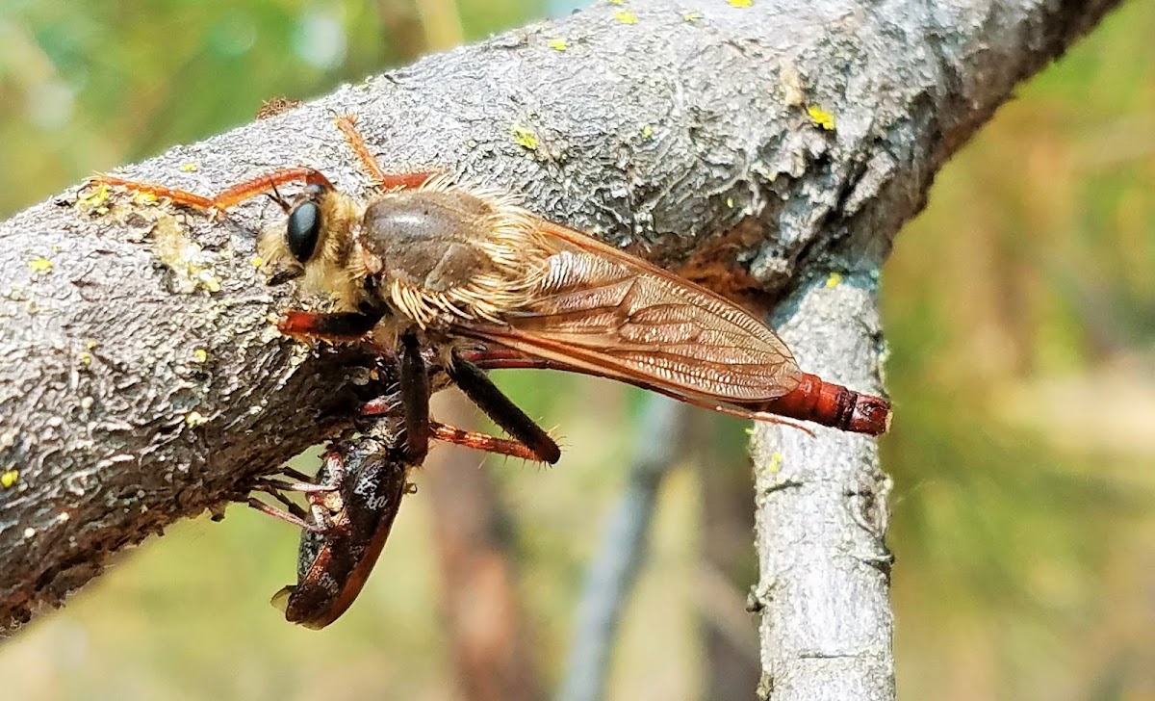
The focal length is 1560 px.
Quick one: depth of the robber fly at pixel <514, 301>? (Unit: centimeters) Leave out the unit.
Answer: 8.7
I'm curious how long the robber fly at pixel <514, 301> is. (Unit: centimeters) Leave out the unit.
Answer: 4.5
